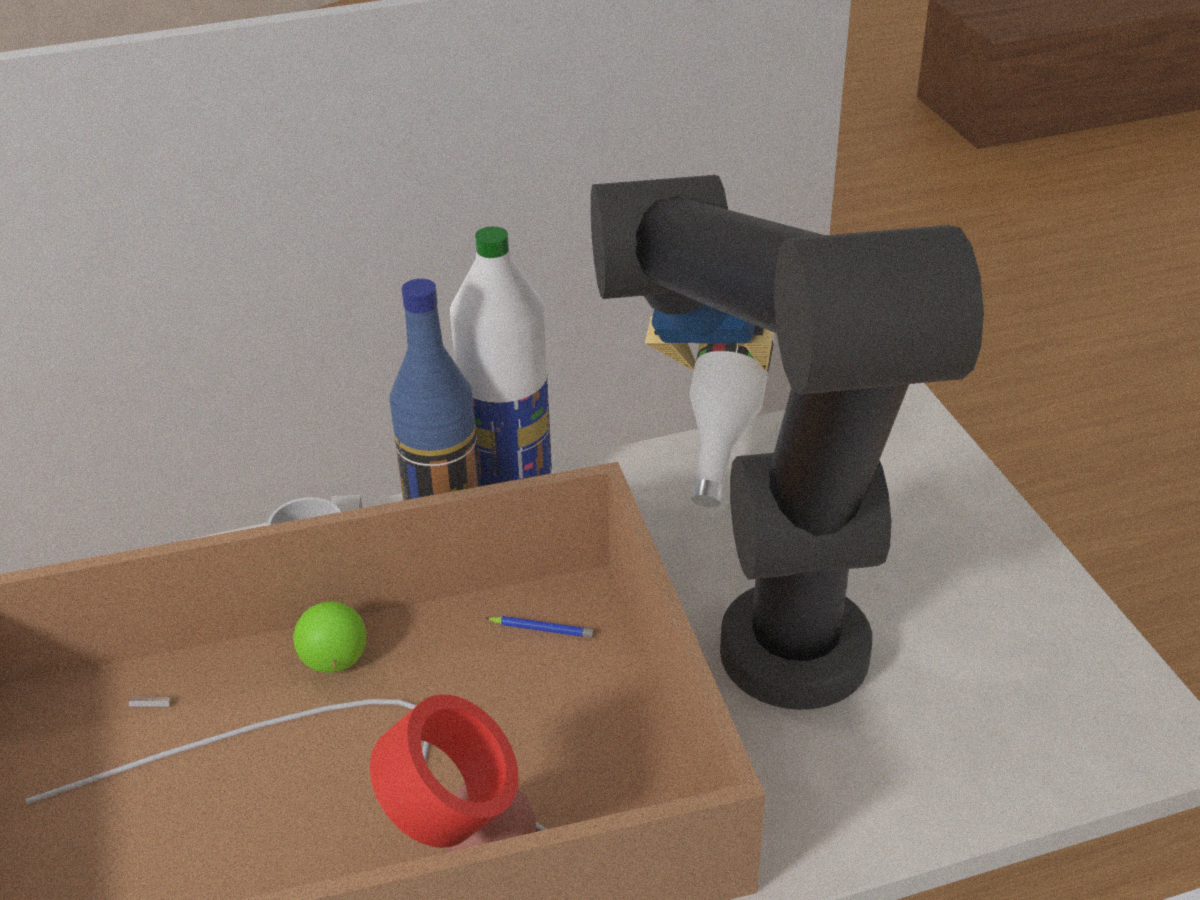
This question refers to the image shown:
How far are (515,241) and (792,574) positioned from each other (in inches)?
25.84

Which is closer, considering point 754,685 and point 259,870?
point 259,870

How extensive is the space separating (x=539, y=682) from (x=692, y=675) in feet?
0.642

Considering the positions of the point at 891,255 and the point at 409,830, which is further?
the point at 409,830

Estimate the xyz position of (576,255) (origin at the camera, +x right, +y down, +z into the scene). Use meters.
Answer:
(-0.028, -0.233, 1.734)

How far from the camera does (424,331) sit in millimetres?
1268

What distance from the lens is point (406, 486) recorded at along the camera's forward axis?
1.365 metres

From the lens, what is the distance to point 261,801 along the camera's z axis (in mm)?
1197

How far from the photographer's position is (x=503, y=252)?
130.6 centimetres

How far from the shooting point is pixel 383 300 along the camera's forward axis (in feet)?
5.536

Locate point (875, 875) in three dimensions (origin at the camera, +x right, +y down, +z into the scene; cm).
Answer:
(21.6, 33.3, 113.3)

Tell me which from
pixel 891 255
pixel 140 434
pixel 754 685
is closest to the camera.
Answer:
pixel 891 255

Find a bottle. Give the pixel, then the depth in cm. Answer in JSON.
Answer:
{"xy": [503, 362], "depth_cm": 134.1}

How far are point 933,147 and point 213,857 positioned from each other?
2990mm

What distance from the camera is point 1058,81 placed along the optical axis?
3.623 metres

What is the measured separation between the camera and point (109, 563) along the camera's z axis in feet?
4.117

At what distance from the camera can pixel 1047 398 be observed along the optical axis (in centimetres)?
284.2

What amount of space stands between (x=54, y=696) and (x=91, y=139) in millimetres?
564
